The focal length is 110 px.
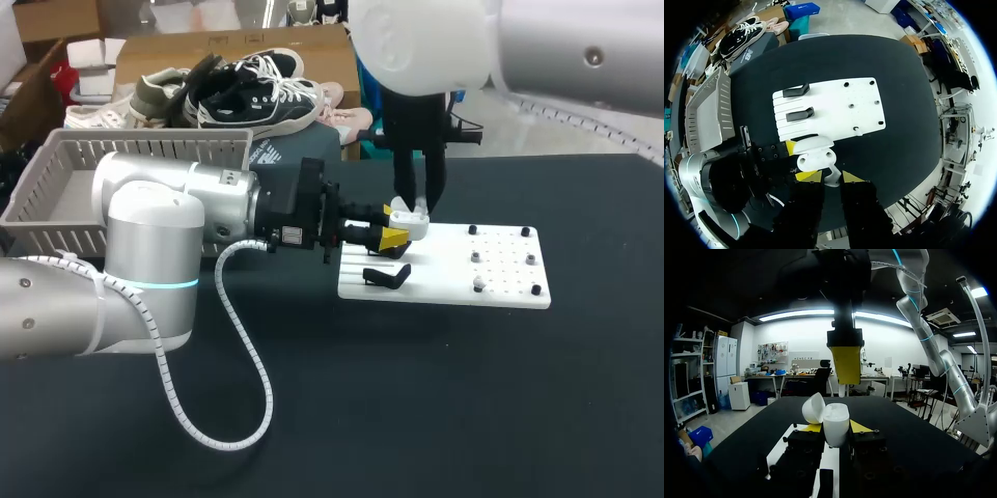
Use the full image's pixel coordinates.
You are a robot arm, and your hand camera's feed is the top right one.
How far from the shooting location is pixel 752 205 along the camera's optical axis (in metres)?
0.258

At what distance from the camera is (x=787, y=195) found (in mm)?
278

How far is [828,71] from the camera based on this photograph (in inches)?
10.97

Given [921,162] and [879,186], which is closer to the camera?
[879,186]

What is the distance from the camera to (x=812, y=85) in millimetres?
268

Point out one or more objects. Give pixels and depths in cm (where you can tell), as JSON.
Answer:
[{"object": "small white earbud", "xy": [831, 178]}, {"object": "case", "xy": [816, 151], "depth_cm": 13.2}]

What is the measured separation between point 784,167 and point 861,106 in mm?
241

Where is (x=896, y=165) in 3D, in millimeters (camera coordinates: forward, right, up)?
(328, 225, -124)

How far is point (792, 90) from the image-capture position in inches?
9.45

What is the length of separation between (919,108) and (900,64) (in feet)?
0.629

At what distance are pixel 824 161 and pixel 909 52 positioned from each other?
591 mm

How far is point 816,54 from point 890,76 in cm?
25.7

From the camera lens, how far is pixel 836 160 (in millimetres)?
294

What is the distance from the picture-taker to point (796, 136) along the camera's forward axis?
0.880 ft

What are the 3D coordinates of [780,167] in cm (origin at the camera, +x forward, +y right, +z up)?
(13.6, -7.4, -5.3)

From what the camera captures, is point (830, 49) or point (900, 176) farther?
point (900, 176)

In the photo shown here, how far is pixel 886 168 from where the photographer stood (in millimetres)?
322

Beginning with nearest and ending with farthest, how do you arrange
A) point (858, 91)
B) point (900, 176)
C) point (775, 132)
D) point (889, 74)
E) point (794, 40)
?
point (775, 132)
point (858, 91)
point (889, 74)
point (900, 176)
point (794, 40)
